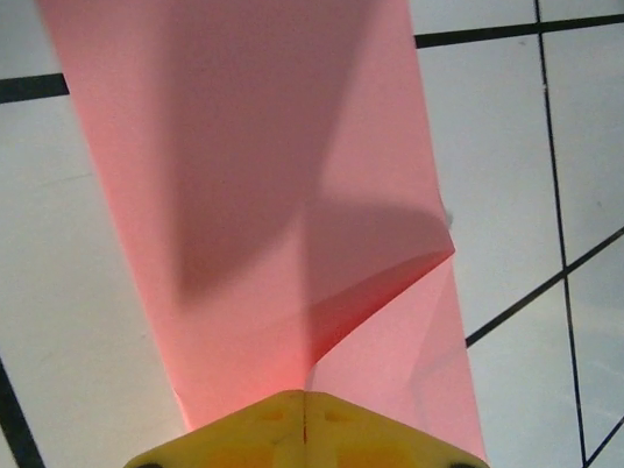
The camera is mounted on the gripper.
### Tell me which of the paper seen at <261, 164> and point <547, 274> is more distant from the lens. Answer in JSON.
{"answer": "point <547, 274>"}

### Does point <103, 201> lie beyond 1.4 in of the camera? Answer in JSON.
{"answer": true}

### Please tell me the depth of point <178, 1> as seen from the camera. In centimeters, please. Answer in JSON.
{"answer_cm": 9.6}

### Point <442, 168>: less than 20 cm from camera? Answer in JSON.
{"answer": true}

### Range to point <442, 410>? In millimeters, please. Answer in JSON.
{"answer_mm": 154}

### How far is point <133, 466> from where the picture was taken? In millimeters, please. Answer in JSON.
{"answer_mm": 63}

